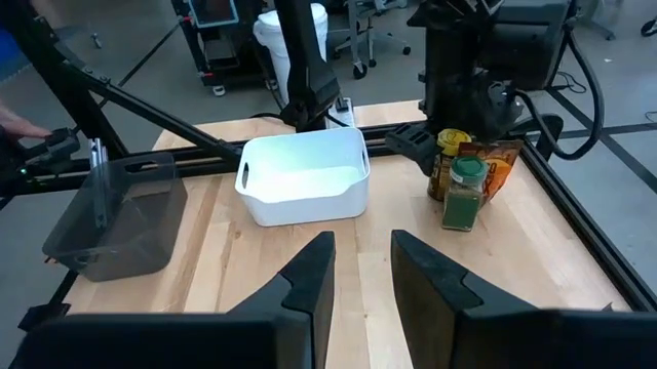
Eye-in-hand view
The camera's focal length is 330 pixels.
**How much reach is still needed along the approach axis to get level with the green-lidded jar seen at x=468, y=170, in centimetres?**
29.9

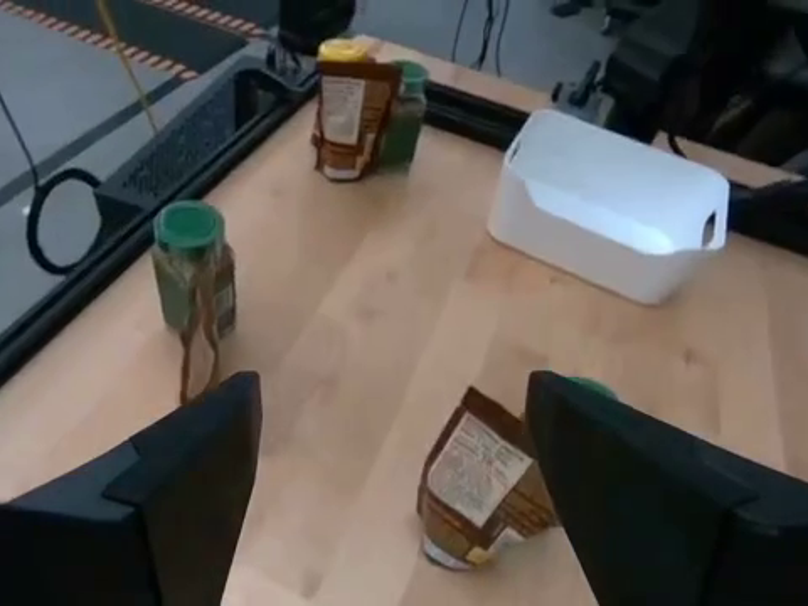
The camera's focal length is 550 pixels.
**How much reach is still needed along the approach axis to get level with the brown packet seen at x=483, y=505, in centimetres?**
14.3

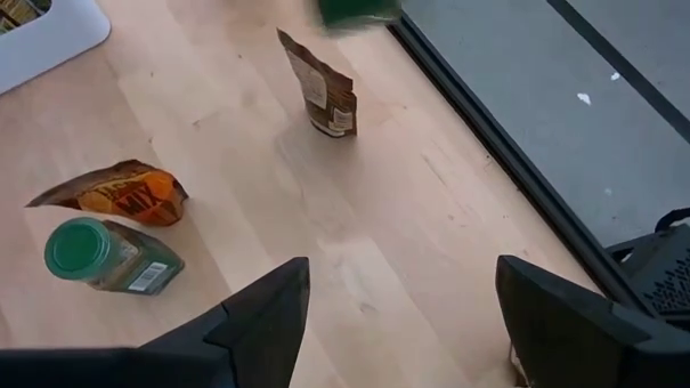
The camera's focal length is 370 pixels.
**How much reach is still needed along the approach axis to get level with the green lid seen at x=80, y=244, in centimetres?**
13.5

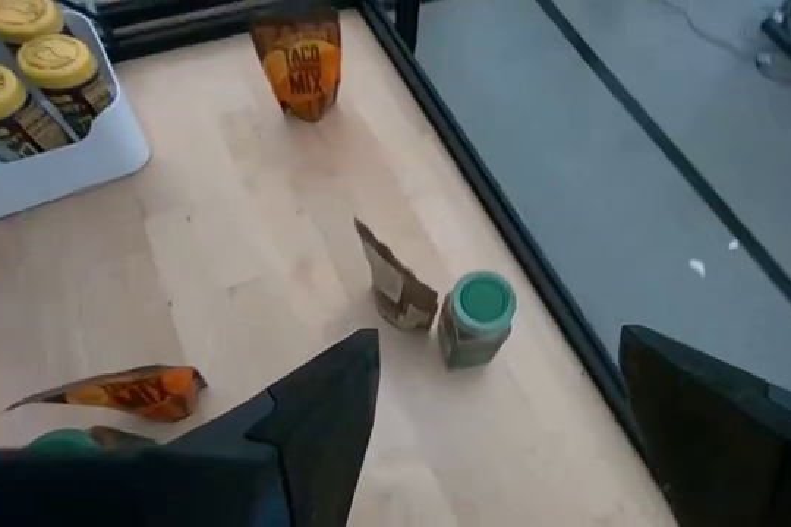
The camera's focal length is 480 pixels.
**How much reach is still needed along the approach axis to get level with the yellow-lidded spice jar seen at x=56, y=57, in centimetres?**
30.2

